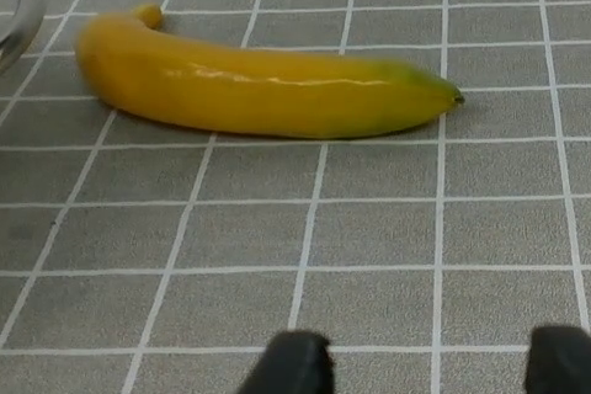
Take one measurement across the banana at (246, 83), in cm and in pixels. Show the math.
Physical span ~ 16.1 cm
Endpoints: (75, 44), (420, 124)
Apparent span = sqrt((420 - 75)**2 + (124 - 44)**2) = 354 px
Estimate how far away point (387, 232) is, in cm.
40.4
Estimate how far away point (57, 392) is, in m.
0.342
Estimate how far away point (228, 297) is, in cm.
37.8
